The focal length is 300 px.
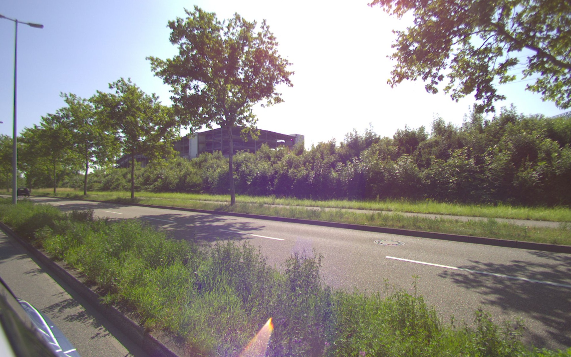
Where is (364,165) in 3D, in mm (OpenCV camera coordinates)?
(6636, -954, 23678)

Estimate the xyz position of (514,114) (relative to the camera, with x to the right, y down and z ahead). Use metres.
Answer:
(18.04, -4.76, 22.92)

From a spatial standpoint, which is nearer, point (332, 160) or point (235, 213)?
point (235, 213)

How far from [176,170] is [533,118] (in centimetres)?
4685

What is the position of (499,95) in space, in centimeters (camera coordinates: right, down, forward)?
(706, -259, 960)

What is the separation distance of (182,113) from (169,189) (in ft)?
99.6

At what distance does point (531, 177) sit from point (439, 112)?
38.8 feet

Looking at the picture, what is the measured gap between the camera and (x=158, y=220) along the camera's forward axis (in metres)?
12.8

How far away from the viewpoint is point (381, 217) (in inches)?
480

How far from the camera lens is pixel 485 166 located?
64.1 feet

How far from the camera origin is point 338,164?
25812mm

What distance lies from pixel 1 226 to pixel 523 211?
2141cm

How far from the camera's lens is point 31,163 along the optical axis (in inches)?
1918

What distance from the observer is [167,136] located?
26989 mm

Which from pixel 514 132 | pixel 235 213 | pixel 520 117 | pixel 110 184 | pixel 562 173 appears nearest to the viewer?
pixel 235 213

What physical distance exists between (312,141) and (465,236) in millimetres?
24348

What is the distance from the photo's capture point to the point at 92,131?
34449 millimetres

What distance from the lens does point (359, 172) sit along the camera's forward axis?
22904 mm

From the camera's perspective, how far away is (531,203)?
16038 mm

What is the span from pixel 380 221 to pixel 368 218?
2.35 ft

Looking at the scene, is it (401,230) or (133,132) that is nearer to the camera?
(401,230)

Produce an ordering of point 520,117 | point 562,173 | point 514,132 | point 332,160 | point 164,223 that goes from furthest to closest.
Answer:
point 332,160, point 520,117, point 514,132, point 562,173, point 164,223

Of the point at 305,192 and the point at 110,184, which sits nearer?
the point at 305,192
